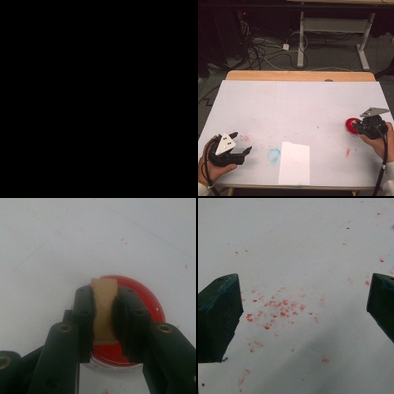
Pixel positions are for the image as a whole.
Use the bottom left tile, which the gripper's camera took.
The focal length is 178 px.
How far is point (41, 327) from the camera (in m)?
0.147
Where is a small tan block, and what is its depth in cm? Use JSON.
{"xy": [104, 308], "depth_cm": 9.6}
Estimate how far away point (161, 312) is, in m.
0.148
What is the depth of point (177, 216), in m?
0.225
